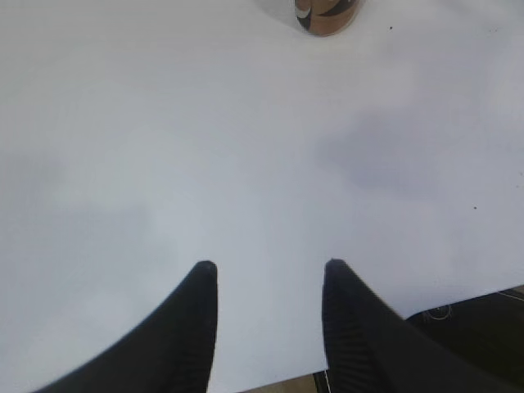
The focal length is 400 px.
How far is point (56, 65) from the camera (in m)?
0.40
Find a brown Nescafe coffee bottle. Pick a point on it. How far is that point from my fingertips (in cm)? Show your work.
Where the fingertips would meet: at (270, 289), depth: about 12.0 cm
Brown Nescafe coffee bottle: at (322, 16), depth: about 34.8 cm
Forward = object depth - fingertip depth = 34.8 - 12.0 = 22.8 cm
Right of the fingertips: about 5.0 cm
Down from the fingertips: about -17.5 cm
Straight-line distance = sqrt(forward^2 + right^2 + down^2) = sqrt(22.8^2 + 5.0^2 + (-17.5)^2) = 29.2 cm
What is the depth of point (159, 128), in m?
0.38
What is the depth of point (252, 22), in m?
0.39
